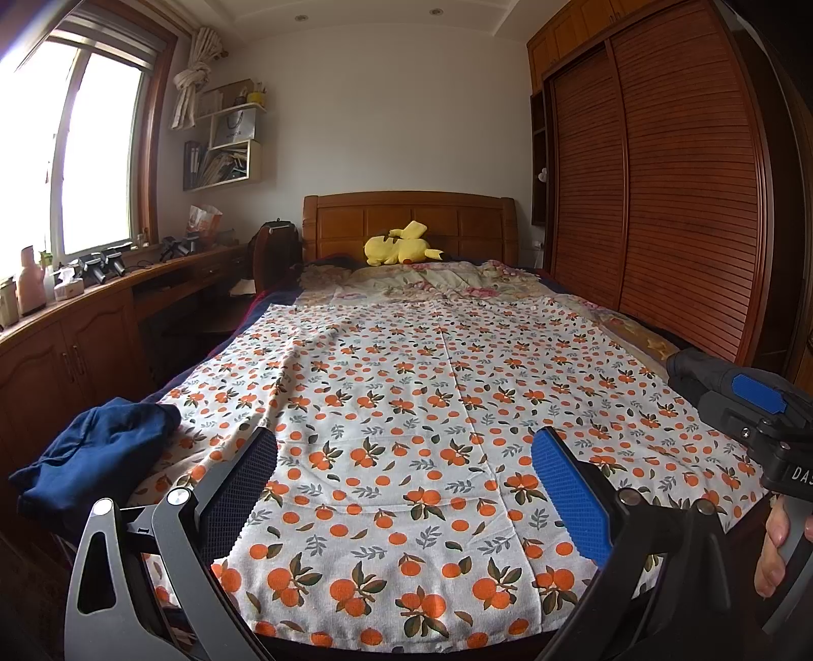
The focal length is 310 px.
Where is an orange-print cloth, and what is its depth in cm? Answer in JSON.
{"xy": [405, 524], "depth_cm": 33.4}
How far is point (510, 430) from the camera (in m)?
0.503
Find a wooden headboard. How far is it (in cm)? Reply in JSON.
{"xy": [467, 226], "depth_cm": 201.8}
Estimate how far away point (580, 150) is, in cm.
126.4
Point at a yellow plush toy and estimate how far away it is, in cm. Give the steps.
Location: (407, 248)
Endpoints: (364, 248), (425, 240)
Span in the image = √((425 − 364)² + (248 − 240)²) = 62 px
Actual span ≈ 37.6 cm
Depth = focal length × actual span / span in the image = 310 × 37.6 / 62 = 188.0 cm
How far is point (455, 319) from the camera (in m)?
1.070
